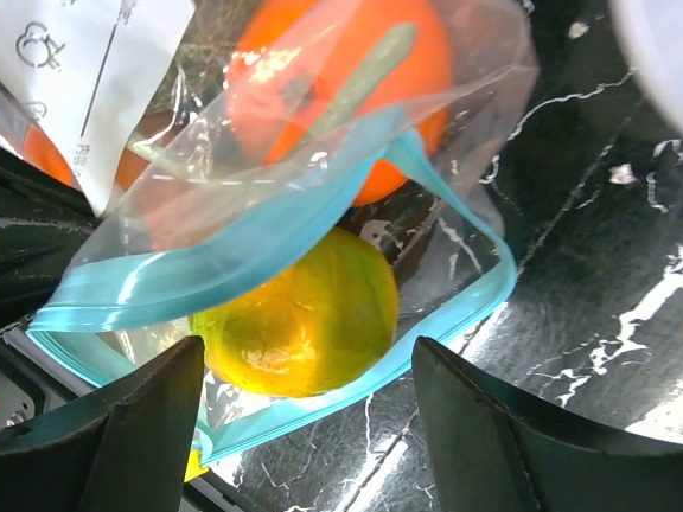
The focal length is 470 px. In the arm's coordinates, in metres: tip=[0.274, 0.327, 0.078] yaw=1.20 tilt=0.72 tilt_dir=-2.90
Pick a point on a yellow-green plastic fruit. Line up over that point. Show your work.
Yellow-green plastic fruit: pixel (301, 336)
Going straight down, the gripper lands at: (316, 341)
Offset right in the picture ≈ -0.005 m
Offset up in the picture ≈ 0.002 m
Picture right, in the arm's axes = (cos(yaw), sin(yaw)) = (cos(1.20), sin(1.20)) = (0.362, 0.932)
Picture up, in the arm's axes = (-sin(yaw), cos(yaw)) = (-0.932, 0.362)
Move = offset right · picture right + offset up · picture up = -0.005 · (0.362, 0.932) + 0.002 · (-0.932, 0.362) = (-0.004, -0.004) m
Target = tip + move = (0.274, 0.327) + (-0.004, -0.004) = (0.270, 0.323) m
Length of the move = √((-0.004)² + (-0.004)²) = 0.006 m
Lined up to begin with (within 0.02 m)? 0.006 < 0.02, so yes
